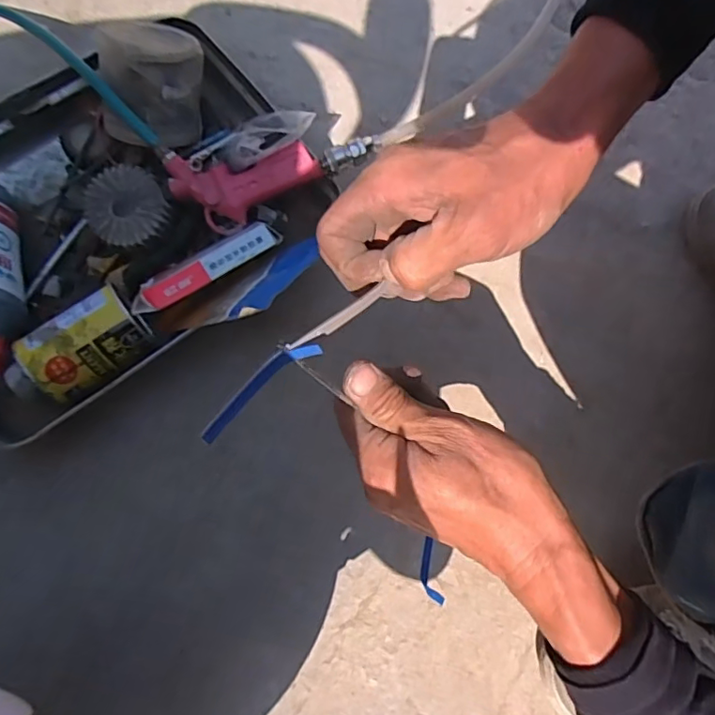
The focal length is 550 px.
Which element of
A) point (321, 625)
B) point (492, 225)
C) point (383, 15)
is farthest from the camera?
point (383, 15)

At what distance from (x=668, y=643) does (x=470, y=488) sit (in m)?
0.12

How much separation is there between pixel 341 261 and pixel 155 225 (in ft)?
0.82

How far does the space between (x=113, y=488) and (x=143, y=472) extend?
0.088 ft

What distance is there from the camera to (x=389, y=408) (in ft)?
0.92

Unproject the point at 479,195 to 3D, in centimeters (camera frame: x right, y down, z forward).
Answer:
(5.3, -7.0, 23.9)

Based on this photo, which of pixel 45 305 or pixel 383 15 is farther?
pixel 383 15

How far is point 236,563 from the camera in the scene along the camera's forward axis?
0.45 meters

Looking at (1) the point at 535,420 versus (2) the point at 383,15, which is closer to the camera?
(1) the point at 535,420

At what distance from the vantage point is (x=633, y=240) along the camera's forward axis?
56.5cm

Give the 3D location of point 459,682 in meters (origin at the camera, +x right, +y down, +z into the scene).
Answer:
(0.081, 0.260, 0.439)

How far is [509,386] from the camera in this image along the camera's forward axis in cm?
51.1

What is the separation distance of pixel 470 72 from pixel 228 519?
1.741ft

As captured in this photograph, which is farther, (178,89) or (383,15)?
(383,15)

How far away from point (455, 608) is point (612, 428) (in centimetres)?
21.5

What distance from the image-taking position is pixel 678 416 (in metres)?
0.50

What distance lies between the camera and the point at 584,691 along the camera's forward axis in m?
0.25

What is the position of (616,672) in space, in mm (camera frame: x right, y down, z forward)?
(115, 140, 244)

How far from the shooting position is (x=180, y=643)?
1.434 feet

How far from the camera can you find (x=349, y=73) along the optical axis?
23.71 inches

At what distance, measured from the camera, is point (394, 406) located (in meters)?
0.28

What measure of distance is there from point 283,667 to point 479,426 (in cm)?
29.5

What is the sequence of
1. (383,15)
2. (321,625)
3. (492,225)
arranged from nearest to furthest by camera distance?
(492,225), (321,625), (383,15)
